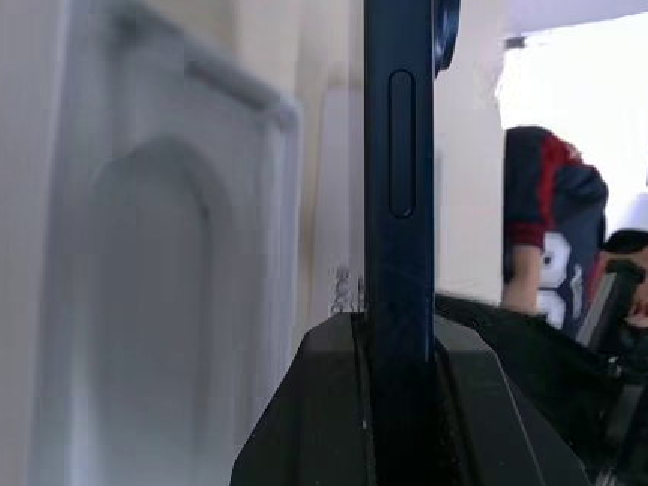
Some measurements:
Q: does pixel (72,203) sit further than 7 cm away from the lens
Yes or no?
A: Yes
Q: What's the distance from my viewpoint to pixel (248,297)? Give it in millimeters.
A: About 208 mm.
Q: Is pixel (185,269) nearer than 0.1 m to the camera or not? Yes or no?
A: No
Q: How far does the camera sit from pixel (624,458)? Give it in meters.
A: Estimated at 0.180 m.
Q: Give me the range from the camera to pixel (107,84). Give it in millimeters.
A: About 151 mm from the camera.
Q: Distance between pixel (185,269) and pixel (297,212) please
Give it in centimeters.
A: My estimate is 7.2 cm.
